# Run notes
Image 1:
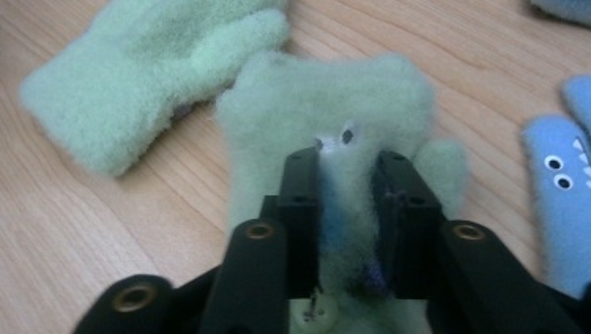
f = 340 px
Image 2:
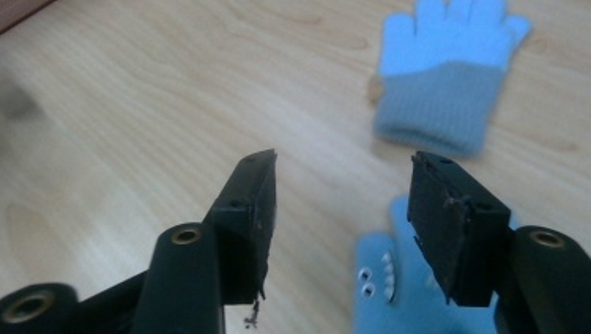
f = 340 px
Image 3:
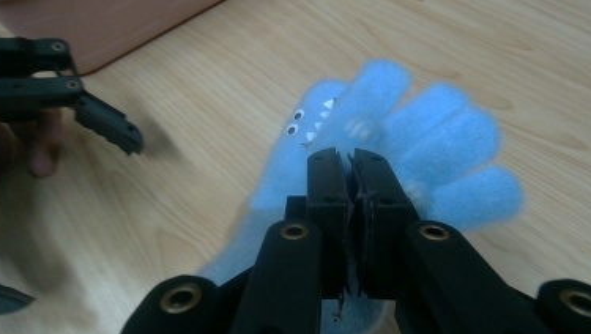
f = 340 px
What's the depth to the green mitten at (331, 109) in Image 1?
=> ~94 millimeters
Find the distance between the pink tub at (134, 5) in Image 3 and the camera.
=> ~266 millimeters
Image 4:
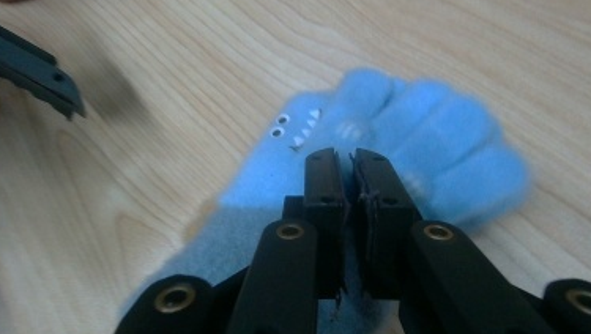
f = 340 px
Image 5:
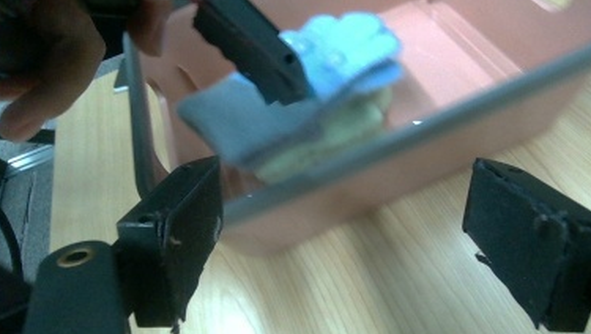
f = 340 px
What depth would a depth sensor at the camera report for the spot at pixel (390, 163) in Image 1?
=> ~84 millimeters
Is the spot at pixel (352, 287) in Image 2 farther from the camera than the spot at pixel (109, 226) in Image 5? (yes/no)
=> no
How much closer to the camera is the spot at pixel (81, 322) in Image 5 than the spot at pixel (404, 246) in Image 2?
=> 108 millimeters
